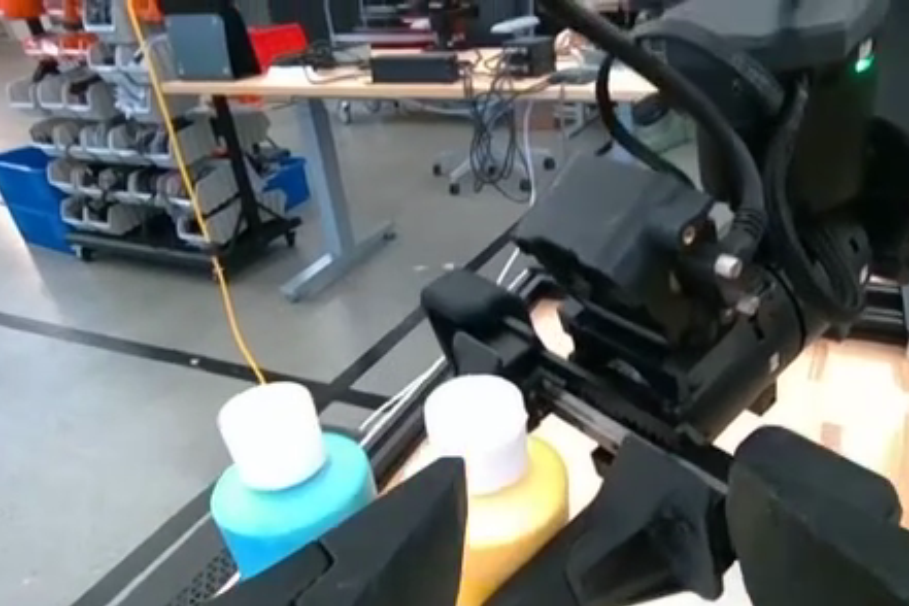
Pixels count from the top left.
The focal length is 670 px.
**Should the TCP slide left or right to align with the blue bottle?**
left

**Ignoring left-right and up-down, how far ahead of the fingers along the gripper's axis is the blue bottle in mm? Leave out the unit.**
78

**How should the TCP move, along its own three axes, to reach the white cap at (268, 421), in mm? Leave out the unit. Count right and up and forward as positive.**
[-88, -22, 78]

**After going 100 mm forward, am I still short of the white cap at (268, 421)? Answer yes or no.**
No

